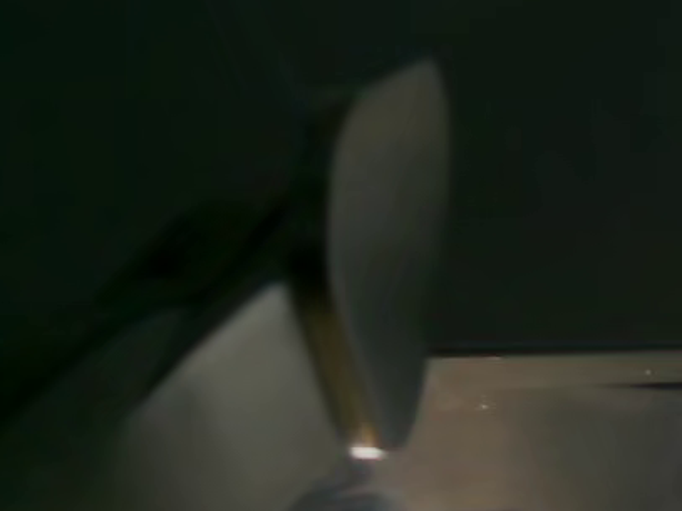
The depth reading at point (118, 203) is 11.2 inches.
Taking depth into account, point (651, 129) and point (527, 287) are 2.8 inches apart.
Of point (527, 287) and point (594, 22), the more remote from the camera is point (594, 22).
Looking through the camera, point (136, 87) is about 12.5 inches away.
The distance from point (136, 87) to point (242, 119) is 1.5 inches.
